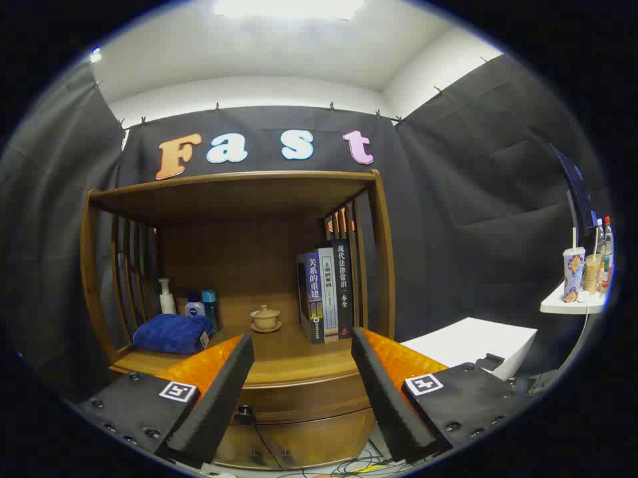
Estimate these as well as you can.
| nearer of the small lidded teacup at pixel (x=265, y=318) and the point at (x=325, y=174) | The point at (x=325, y=174). |
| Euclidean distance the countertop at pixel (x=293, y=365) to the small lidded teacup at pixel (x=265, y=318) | 21.7 centimeters. |
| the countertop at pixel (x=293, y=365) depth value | 36.2 centimeters. |
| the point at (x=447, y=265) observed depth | 113.0 centimeters. |
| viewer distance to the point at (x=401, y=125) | 152.0 centimeters. |
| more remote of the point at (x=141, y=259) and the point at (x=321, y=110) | The point at (x=321, y=110). |
